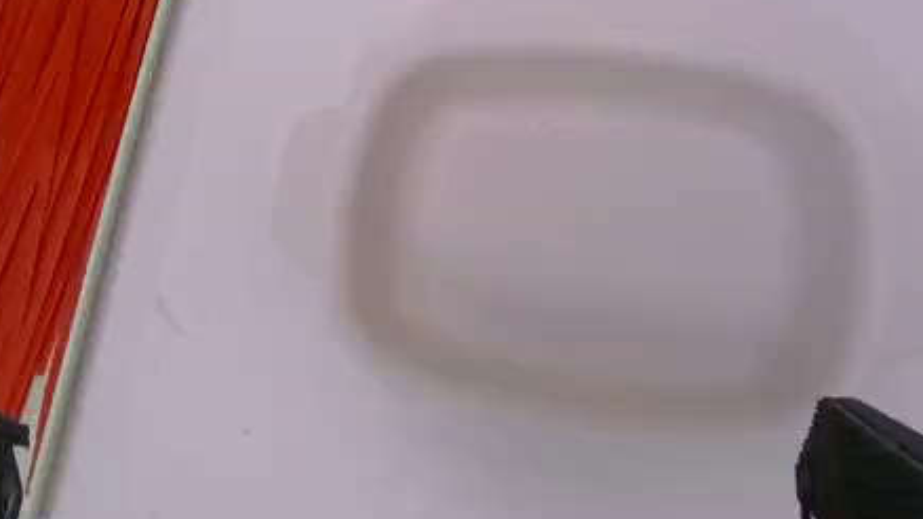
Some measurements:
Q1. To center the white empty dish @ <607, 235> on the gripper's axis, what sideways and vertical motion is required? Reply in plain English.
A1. The alignment correction needed for the white empty dish @ <607, 235> in the gripper's own frame is 3.1 in to the right and 4.1 in down.

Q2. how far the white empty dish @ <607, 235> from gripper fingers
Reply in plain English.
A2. The distance from the fingertips to the white empty dish @ <607, 235> is 9.8 in.

